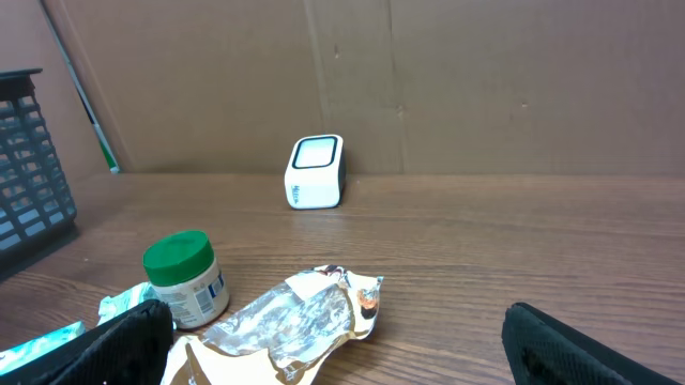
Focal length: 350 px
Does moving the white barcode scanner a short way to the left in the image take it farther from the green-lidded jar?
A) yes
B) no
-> B)
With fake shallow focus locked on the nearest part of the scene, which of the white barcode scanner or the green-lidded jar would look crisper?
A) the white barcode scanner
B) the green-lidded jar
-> B)
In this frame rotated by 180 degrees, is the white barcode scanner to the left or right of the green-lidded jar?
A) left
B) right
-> A)
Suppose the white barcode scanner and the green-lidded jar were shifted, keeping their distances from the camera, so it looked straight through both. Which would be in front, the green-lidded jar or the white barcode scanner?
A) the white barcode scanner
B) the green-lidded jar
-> B)
